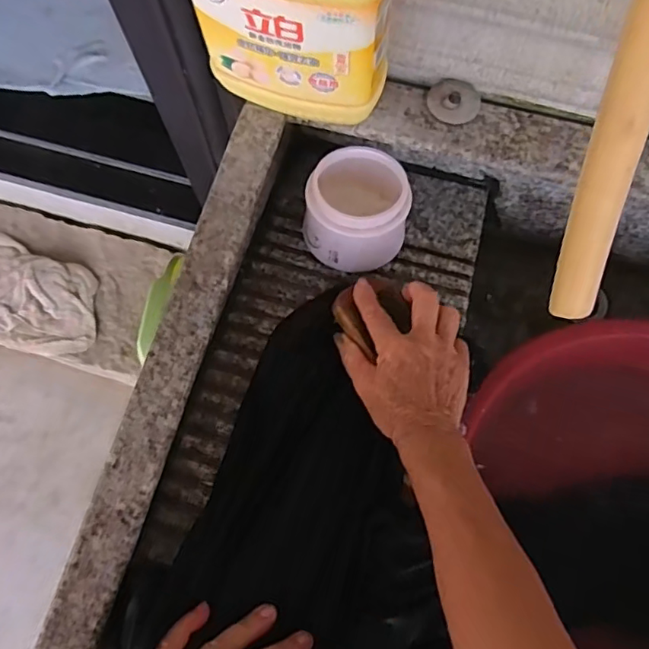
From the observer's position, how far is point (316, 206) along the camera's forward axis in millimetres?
497

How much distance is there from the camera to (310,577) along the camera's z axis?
423 millimetres

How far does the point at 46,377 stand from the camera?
1188 millimetres

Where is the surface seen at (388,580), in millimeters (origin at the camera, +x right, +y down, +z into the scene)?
(46, 183, 412)

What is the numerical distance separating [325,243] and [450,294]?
132 mm

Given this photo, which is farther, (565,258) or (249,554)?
(249,554)

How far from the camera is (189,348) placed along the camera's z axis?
0.432 m

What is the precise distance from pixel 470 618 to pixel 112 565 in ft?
0.773

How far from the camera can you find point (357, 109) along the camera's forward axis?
0.455 m

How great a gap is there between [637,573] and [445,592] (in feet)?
0.945

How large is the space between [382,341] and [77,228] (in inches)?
36.71

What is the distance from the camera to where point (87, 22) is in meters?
1.133

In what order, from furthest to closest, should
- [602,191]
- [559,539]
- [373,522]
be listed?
[559,539] > [373,522] > [602,191]

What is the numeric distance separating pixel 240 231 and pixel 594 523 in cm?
44.1

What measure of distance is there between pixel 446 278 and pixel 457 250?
37 mm

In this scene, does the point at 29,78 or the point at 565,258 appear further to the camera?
the point at 29,78

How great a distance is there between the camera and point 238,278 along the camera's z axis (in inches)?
21.20

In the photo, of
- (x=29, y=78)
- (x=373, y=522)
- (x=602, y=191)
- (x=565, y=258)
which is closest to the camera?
(x=602, y=191)

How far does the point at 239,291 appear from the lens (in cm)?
53.2

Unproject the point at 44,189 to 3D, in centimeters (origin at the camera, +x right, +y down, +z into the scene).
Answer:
(-57.1, -27.7, 114.2)

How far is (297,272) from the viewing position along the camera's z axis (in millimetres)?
547

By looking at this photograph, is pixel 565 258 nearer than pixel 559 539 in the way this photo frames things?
Yes

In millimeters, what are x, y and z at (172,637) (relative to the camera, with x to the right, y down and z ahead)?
(-100, 205, 382)
